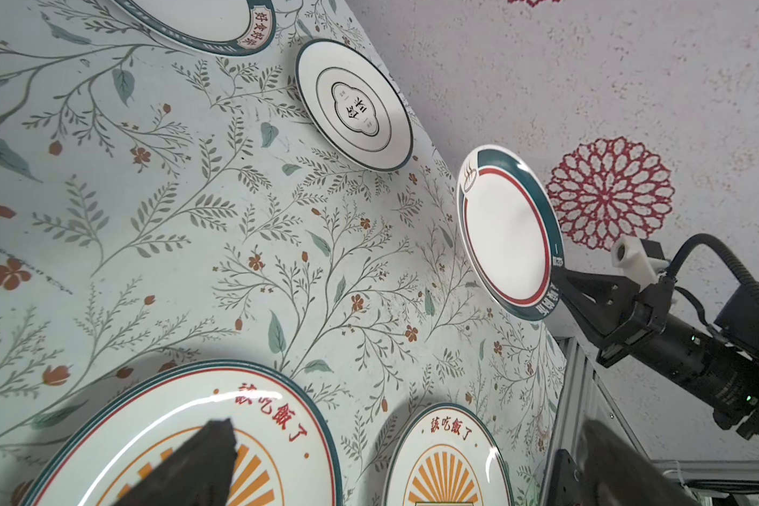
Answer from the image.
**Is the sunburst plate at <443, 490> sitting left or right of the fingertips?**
Right, I think.

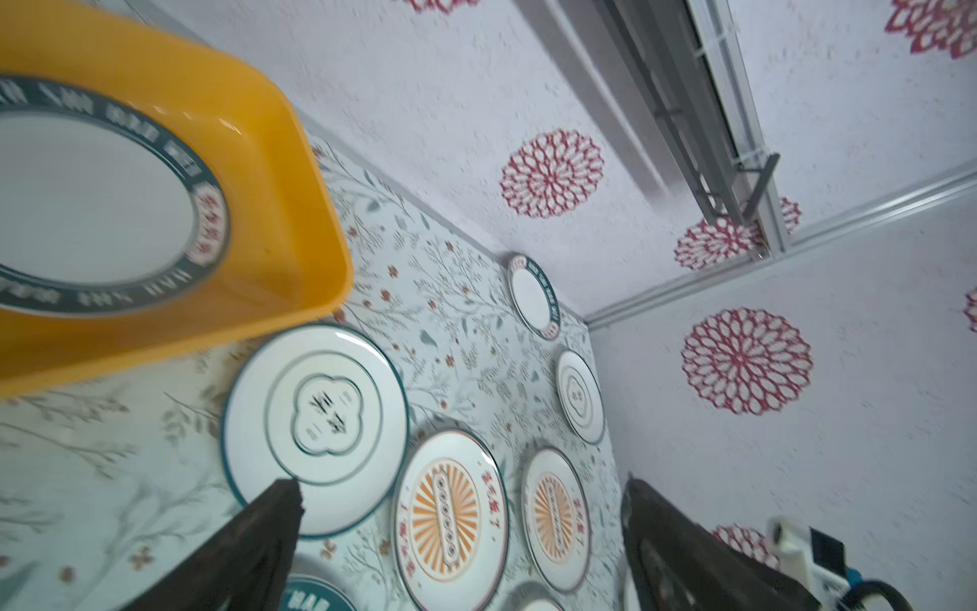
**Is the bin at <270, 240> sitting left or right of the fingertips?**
Left, I think.

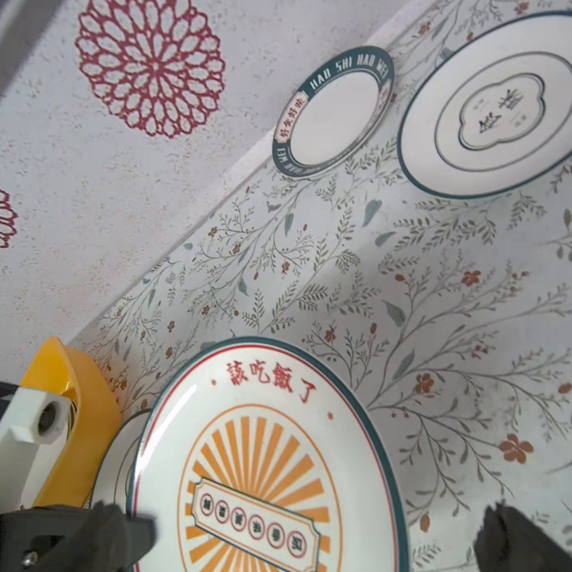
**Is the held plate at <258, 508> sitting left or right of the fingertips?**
Left, I think.

